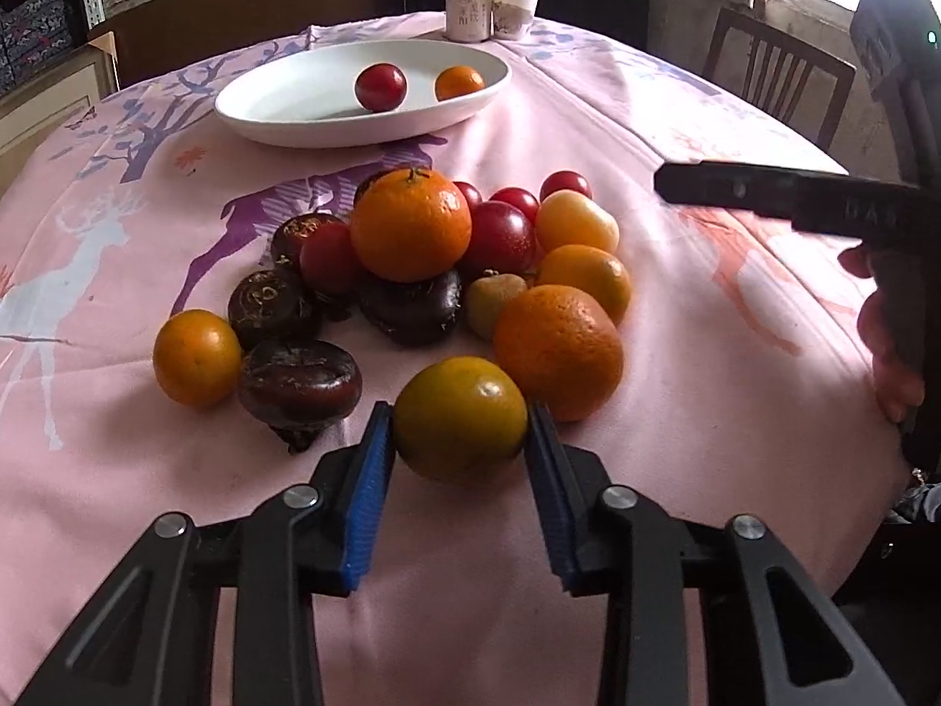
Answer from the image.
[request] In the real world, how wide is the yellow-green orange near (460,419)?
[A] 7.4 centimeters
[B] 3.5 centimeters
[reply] B
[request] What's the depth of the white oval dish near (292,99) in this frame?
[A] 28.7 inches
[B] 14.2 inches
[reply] B
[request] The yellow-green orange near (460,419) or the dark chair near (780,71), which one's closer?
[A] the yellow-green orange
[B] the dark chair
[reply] A
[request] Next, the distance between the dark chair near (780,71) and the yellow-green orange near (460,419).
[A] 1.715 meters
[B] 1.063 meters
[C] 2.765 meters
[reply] B
